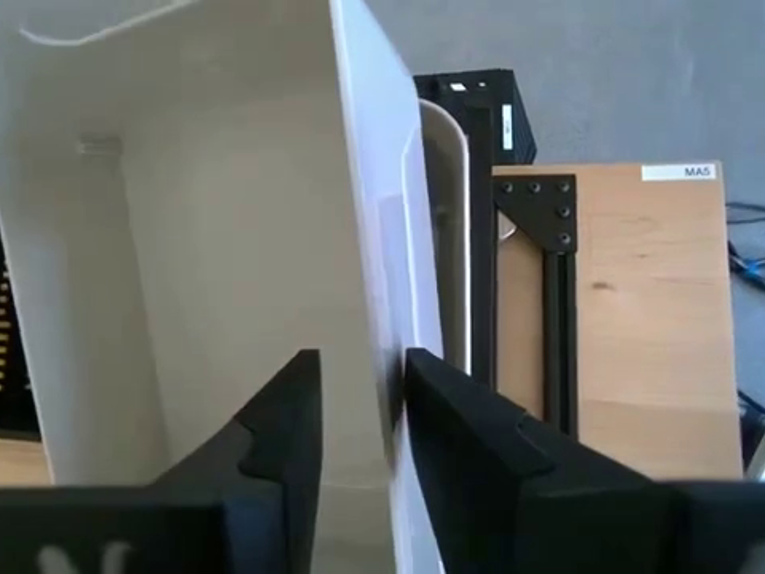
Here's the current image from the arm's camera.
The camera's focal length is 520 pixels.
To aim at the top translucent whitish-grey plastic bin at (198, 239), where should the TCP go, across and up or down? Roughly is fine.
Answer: Jog 5 centimeters left and 0 centimeters up.
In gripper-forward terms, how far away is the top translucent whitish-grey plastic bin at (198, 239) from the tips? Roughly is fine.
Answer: Approximately 10 centimeters.
